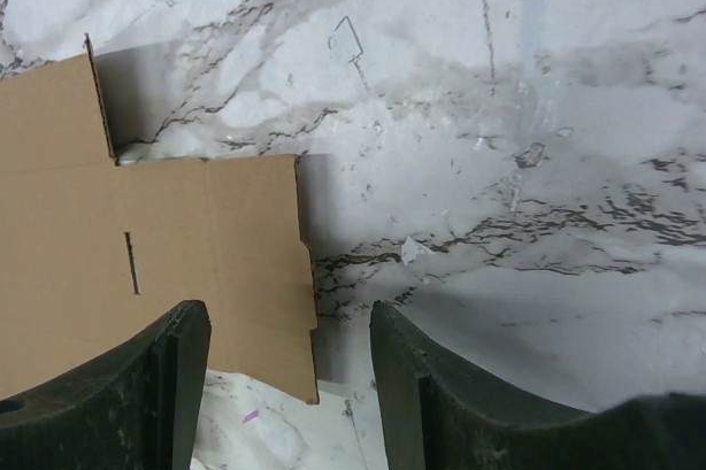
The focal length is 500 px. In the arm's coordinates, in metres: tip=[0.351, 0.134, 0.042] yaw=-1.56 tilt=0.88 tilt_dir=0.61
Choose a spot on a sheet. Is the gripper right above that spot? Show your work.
Sheet: at (102, 245)
Going straight down, the gripper lands at: (338, 289)
Gap right in the image ≈ -0.125 m
Gap up in the image ≈ 0.005 m
Image right, in the arm's axes = (cos(yaw), sin(yaw)) = (cos(-1.56), sin(-1.56)) = (0.011, -1.000)
Image up, in the arm's axes = (-sin(yaw), cos(yaw)) = (1.000, 0.011)
Move = gap right · image right + gap up · image up = -0.125 · (0.011, -1.000) + 0.005 · (1.000, 0.011) = (0.004, 0.125) m
New position = tip + move = (0.351, 0.134) + (0.004, 0.125) = (0.355, 0.259) m
Distance to move = √(0.004² + 0.125²) = 0.125 m
Lined up (within 0.02 m)? 0.125 ≥ 0.02, so no
